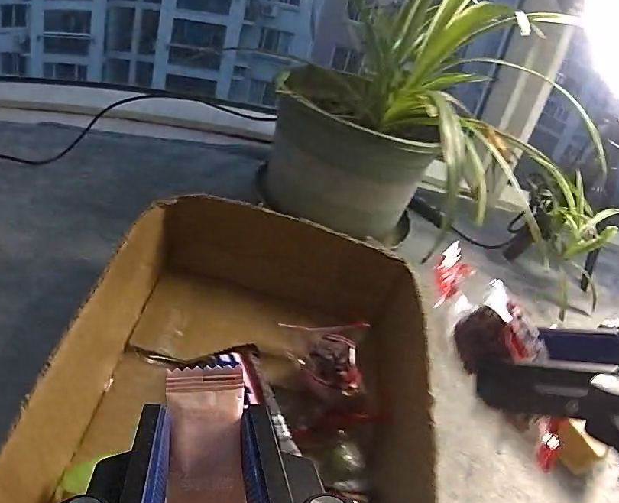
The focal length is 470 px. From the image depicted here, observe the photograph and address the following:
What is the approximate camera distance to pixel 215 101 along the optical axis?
1.724ft

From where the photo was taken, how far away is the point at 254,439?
0.334ft

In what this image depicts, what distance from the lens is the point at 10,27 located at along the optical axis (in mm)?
431

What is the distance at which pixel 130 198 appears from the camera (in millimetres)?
380

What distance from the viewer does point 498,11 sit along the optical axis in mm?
225

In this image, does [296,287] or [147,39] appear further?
[147,39]

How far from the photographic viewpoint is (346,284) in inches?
12.48

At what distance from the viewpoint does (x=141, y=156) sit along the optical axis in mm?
438

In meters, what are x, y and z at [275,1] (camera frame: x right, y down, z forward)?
(-0.024, -0.274, 0.465)

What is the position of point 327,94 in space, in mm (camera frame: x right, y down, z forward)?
(21, -145, 422)

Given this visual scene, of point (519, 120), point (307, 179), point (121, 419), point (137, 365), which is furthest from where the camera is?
point (519, 120)

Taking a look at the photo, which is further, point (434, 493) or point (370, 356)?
point (370, 356)

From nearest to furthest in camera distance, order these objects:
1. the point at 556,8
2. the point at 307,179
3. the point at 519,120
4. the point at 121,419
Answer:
1. the point at 121,419
2. the point at 307,179
3. the point at 556,8
4. the point at 519,120

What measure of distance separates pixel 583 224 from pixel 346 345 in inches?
12.39

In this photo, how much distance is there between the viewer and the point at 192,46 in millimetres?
488

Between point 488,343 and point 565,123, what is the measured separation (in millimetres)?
504

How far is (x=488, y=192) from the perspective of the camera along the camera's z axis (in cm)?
57.2

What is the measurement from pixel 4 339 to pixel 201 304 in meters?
0.128

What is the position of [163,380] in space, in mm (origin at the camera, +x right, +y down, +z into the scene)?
(-81, 72, 248)

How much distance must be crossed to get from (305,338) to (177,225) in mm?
112

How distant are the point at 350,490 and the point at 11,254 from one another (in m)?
0.274

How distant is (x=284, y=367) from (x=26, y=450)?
0.164 meters

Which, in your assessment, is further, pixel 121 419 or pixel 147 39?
pixel 147 39
